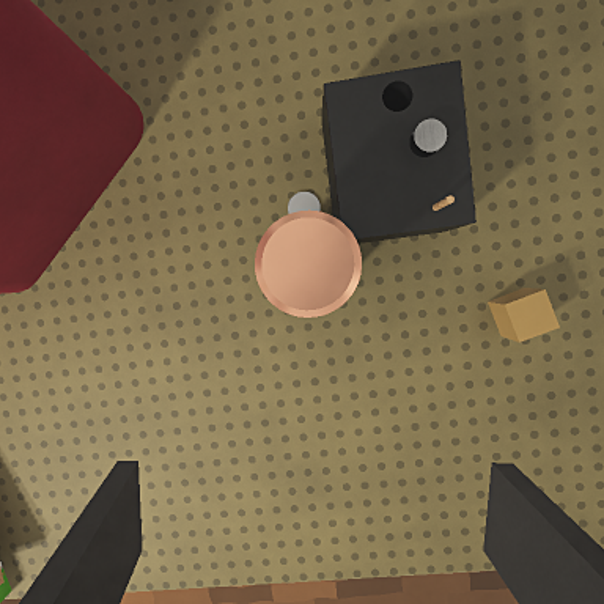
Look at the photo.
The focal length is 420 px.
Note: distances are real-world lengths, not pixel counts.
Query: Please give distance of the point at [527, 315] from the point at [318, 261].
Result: 18.6 cm
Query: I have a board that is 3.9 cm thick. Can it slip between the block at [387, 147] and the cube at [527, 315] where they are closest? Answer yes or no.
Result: yes
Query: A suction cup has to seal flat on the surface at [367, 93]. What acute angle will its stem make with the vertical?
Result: 0 deg
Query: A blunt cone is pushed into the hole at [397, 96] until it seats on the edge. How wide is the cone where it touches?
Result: 1.9 cm
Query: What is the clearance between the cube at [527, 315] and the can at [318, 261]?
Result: 11.5 cm
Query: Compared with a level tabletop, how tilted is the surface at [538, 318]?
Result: 0 deg
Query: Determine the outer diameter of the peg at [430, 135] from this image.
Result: 1.9 cm
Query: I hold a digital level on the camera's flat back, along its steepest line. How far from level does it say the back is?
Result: 4 deg
